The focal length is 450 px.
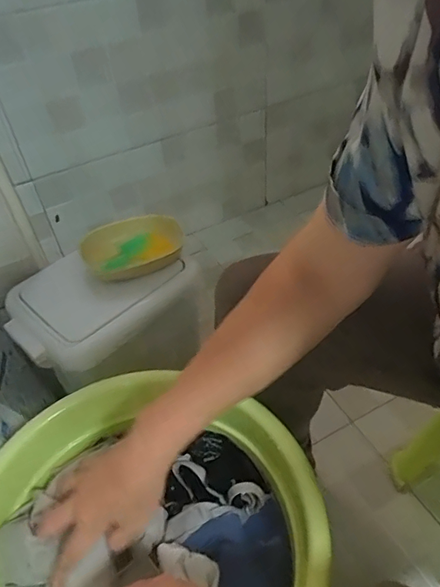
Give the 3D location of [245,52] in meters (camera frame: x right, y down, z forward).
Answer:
(0.062, -0.578, 1.083)

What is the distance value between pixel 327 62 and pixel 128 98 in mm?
544

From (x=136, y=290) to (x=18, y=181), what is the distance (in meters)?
0.518

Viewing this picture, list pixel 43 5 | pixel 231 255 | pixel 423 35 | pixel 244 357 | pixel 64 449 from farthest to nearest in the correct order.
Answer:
1. pixel 231 255
2. pixel 43 5
3. pixel 64 449
4. pixel 244 357
5. pixel 423 35

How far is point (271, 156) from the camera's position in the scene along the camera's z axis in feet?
4.244

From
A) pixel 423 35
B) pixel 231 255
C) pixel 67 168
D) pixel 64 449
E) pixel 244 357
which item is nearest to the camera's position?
pixel 423 35

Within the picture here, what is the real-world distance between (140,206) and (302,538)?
0.931m

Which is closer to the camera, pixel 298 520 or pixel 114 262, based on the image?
pixel 298 520

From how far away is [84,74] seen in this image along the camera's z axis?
957 mm

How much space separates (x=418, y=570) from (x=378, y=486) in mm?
129

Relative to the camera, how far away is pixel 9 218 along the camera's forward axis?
626 millimetres

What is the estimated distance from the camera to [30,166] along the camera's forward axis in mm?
969

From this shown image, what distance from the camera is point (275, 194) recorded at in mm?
1350

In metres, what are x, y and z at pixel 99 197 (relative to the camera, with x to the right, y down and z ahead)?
(-0.296, -0.235, 1.107)

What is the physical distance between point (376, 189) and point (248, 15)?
2.976 ft

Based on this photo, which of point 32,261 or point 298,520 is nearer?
point 298,520

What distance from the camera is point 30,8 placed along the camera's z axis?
874 mm

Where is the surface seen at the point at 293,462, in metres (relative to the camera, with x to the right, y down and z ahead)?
(0.074, 0.171, 0.455)

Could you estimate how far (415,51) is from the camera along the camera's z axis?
0.245 metres

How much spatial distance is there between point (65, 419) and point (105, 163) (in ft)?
2.293

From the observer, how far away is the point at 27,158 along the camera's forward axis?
0.960 metres

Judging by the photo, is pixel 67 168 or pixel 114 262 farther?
pixel 67 168

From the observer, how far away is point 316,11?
3.590ft
